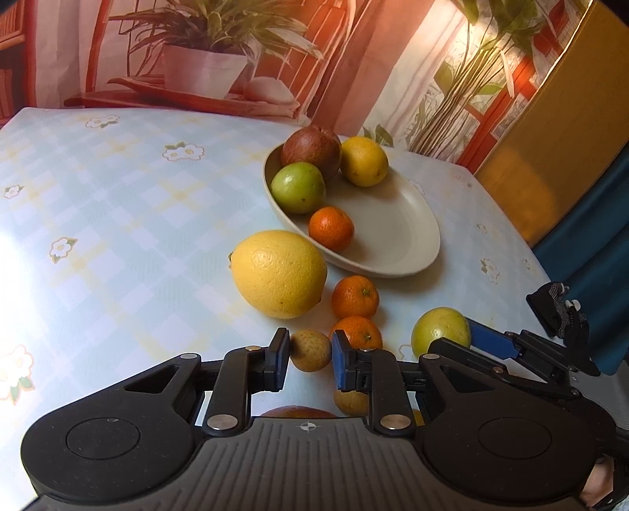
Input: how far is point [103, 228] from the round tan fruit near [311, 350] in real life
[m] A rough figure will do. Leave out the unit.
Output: 0.18
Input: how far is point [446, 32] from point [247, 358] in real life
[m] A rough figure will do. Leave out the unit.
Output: 0.60
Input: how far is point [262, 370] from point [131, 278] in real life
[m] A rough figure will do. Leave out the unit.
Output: 0.13
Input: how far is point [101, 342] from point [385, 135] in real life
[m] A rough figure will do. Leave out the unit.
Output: 0.61
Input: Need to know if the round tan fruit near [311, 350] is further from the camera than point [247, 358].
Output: Yes
